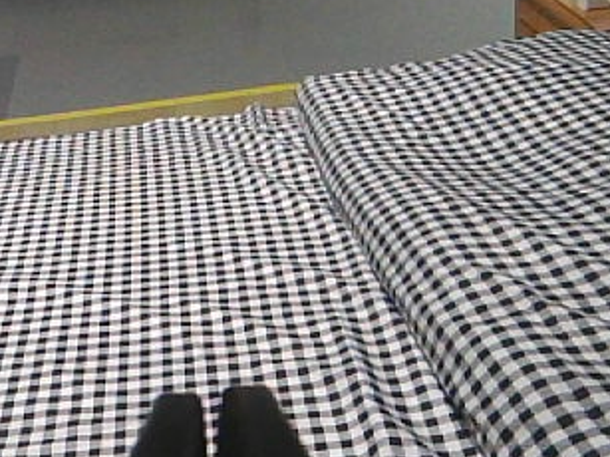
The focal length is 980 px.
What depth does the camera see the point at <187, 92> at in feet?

Approximately 10.1 ft

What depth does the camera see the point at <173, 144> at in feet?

Approximately 4.6 ft

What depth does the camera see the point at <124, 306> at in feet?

Approximately 3.3 ft

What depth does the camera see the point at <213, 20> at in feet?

Approximately 12.3 ft

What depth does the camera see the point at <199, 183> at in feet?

Approximately 4.1 ft

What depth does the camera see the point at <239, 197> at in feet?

Approximately 4.0 ft

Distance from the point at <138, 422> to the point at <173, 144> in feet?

Approximately 2.1 ft

